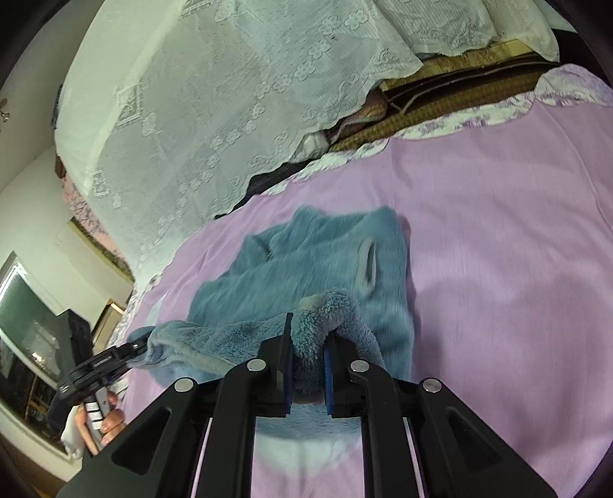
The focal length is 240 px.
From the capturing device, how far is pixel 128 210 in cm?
79.5

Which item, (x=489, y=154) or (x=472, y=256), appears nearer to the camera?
(x=472, y=256)

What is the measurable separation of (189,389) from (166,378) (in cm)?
20.0

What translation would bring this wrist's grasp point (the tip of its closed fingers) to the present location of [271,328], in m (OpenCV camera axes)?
(-0.025, 0.009, 0.021)

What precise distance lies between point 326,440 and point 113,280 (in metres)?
1.983

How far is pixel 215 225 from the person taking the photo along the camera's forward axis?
2.152 feet

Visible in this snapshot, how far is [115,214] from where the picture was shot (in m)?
0.815

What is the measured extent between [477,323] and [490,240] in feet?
0.259

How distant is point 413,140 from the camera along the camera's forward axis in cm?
29.0

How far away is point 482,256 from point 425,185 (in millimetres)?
121

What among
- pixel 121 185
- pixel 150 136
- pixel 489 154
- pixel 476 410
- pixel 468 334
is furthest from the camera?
pixel 121 185

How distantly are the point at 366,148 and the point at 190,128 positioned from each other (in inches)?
20.23

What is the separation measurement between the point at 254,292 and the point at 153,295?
0.684 m

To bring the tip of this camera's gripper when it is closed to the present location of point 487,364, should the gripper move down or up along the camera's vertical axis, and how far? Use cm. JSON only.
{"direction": "down", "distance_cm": 3.5}

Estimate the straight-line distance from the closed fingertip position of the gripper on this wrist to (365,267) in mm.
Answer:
94

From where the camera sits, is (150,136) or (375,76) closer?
(375,76)

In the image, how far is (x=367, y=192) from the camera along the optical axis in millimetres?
306

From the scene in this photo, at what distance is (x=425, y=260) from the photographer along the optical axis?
0.205m

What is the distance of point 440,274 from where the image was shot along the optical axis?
18.5 centimetres

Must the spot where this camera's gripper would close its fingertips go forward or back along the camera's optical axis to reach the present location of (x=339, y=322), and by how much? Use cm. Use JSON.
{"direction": "back", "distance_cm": 2.2}

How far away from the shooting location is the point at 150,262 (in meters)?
0.946

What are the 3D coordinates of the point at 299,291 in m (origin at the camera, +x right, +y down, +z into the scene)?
(-0.008, 0.031, 0.238)

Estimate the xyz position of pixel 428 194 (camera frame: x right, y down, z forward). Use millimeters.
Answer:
(140, -77, 241)

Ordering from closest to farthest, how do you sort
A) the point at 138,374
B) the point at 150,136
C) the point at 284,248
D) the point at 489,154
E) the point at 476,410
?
the point at 476,410 < the point at 489,154 < the point at 284,248 < the point at 138,374 < the point at 150,136

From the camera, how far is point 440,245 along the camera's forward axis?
20.0cm

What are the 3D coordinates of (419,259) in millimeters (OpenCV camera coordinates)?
(107, -1, 210)
